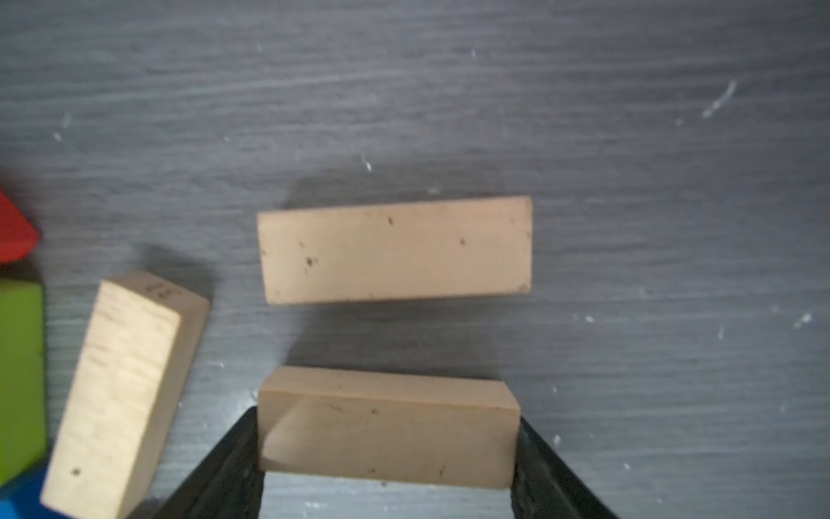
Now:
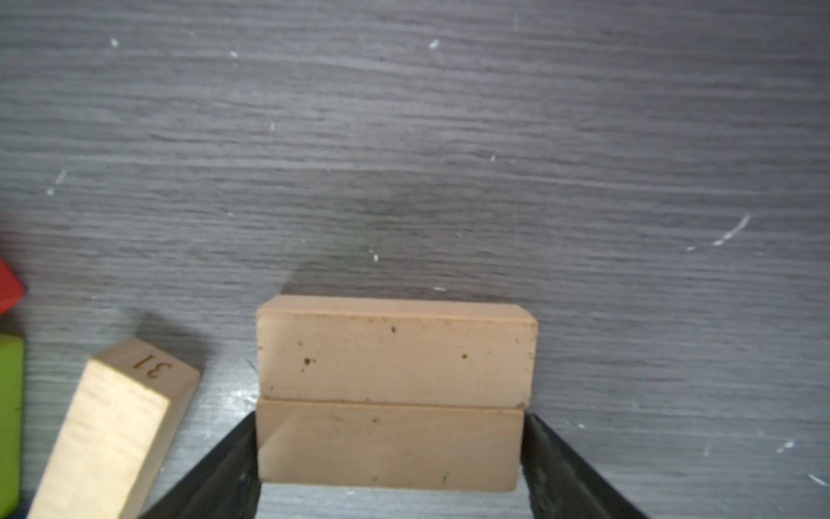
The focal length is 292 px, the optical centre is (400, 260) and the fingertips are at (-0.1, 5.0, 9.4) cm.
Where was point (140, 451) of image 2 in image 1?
[156, 370]
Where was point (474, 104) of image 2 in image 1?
[450, 2]
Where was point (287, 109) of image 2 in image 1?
[272, 28]
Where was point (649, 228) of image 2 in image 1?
[636, 105]
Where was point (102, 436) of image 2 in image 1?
[119, 358]
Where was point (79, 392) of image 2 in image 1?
[95, 315]
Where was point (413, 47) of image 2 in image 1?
out of view
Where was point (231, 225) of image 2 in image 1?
[228, 149]
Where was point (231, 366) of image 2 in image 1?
[238, 291]
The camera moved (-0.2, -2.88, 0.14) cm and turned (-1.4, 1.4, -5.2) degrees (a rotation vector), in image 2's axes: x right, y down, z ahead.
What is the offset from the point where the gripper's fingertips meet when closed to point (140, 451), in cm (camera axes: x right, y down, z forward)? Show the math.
Same point in image 1: (156, 370)
Lens distortion: small
With the camera's turn undone = (156, 370) rotated by (1.4, -1.4, 5.2) degrees = (137, 341)
Shift in y = 341 - 451 = -110 px
Pixels from centre = 341 - 260 = 81 px
Depth = (focal length × move down - pixels from centre × move ahead) / shift = (292 × (-2.88) - 81 × 0.14) / (-110) = (-840.96 - 11.34) / (-110) = -852.3 / (-110) = 7.7 cm
Right of the camera ≈ -7.0 cm
Down from the camera ≈ 4.8 cm
From the fingertips = (right, down, depth) - fingertips = (-7.0, 4.8, 7.7) - (-0.1, 5.0, 9.4) = (-6.9, -0.2, -1.7) cm
Between the fingers? no
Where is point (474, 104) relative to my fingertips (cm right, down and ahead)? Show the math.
Same point in image 1: (450, 2)
Lens distortion: small
With the camera's turn undone = (450, 2) rotated by (1.4, -1.4, 5.2) degrees = (468, -4)
Shift in y = -4 - 104 = -108 px
Pixels from centre = -4 - 260 = -264 px
Depth = (focal length × move down - pixels from centre × move ahead) / shift = (292 × (-2.88) - (-264) × 0.14) / (-108) = (-840.96 - (-36.96)) / (-108) = -804 / (-108) = 7.4 cm
Right of the camera ≈ 1.9 cm
Down from the camera ≈ -3.7 cm
From the fingertips = (right, down, depth) - fingertips = (1.9, -3.7, 7.4) - (-0.1, 5.0, 9.4) = (2.0, -8.7, -2.0) cm
Between the fingers? no
